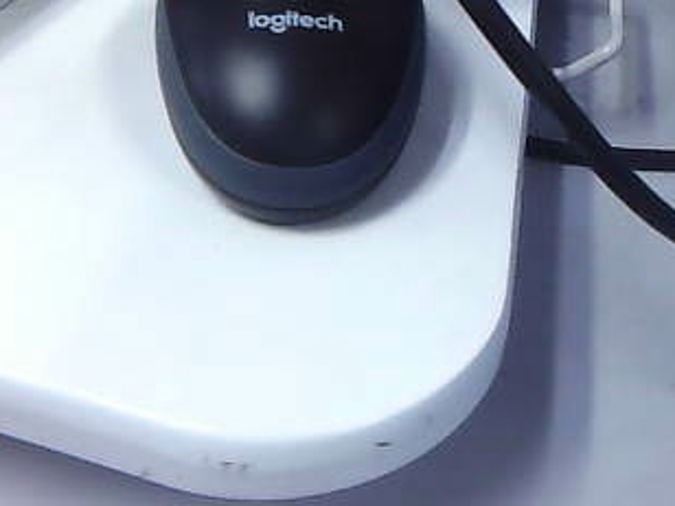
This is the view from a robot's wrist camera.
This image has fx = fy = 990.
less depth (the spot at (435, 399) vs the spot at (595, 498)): spot at (435, 399)
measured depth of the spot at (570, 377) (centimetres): 26.6
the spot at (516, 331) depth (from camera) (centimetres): 27.8
